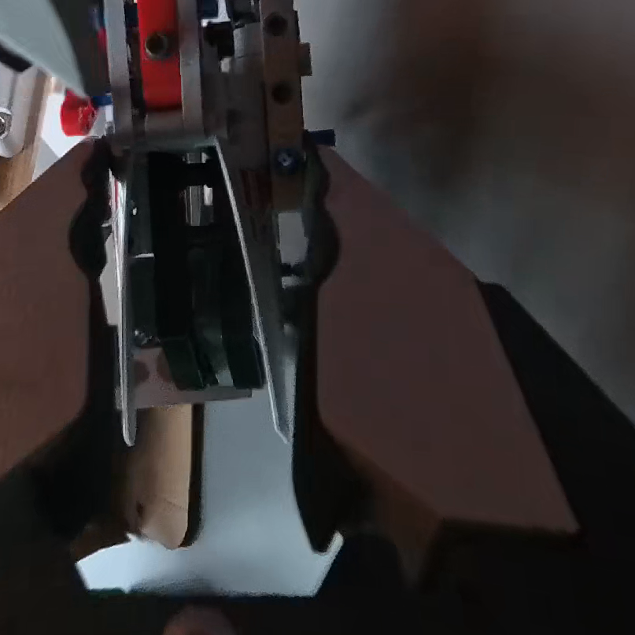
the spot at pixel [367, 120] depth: 18.7cm.
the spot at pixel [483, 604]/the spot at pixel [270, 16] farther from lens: The spot at pixel [270, 16].
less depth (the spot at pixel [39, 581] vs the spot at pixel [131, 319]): The spot at pixel [39, 581].
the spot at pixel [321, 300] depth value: 9.1cm.
